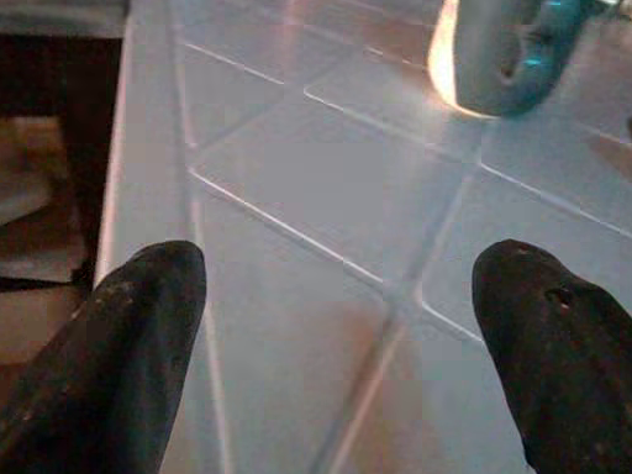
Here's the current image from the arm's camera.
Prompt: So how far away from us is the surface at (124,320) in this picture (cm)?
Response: 6.8 cm

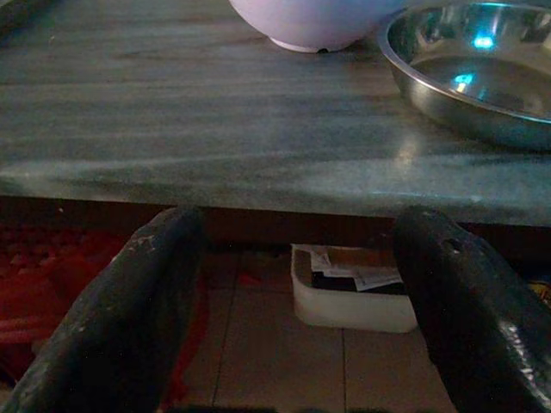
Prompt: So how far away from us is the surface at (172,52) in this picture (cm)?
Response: 27.7 cm

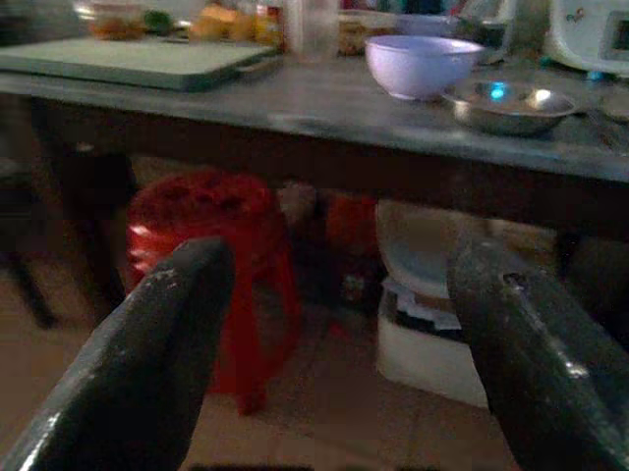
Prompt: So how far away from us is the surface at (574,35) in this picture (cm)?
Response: 67.4 cm

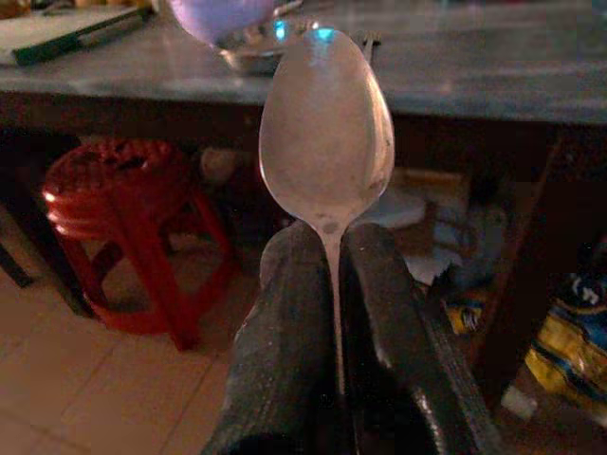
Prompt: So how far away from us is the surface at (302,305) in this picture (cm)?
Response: 6.4 cm

